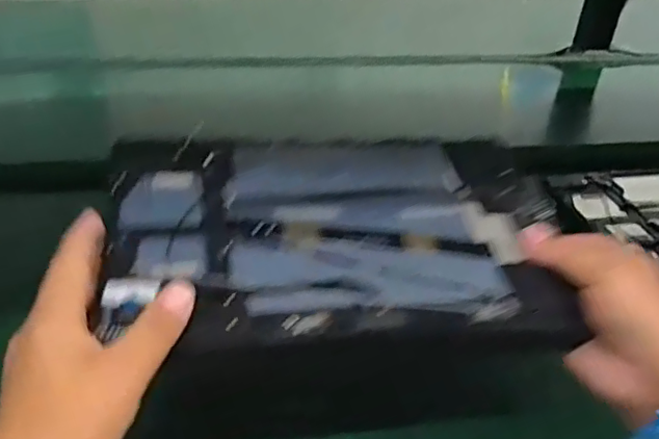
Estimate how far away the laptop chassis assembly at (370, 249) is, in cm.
32.3
